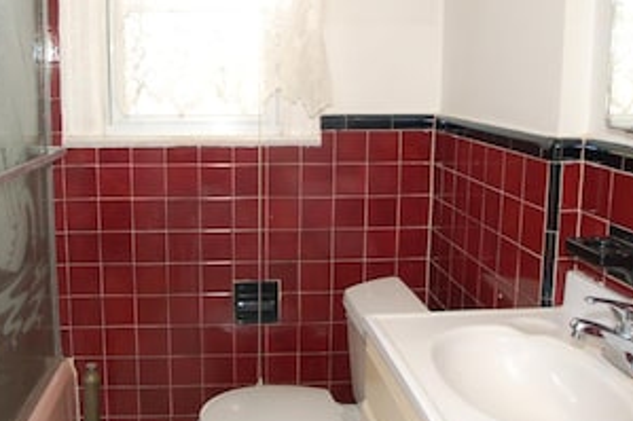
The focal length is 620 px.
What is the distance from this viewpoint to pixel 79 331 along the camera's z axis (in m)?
2.12

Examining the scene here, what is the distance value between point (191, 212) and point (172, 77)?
458 mm

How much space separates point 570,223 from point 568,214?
0.02 metres

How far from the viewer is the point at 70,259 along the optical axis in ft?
6.74

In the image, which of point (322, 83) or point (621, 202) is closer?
point (621, 202)

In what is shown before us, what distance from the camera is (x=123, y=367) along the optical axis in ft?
7.10

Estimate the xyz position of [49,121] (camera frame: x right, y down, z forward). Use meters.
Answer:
(-0.87, -0.29, 1.93)

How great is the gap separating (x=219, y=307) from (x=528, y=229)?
1.08m

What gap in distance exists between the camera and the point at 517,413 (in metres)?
1.30

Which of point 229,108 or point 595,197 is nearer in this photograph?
point 595,197

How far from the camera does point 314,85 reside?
1.98 meters

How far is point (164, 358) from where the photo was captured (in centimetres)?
217

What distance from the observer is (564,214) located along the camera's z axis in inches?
58.4

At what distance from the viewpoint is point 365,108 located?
2102mm

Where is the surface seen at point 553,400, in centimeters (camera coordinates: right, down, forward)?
(45, 36, 130)

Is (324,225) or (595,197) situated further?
(324,225)

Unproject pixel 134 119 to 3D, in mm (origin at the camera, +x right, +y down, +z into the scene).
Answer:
(-612, -306, 2007)

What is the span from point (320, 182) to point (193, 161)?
0.44 m

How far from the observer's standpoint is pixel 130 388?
86.0 inches

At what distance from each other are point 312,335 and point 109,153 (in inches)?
37.1

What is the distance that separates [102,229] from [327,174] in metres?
0.78
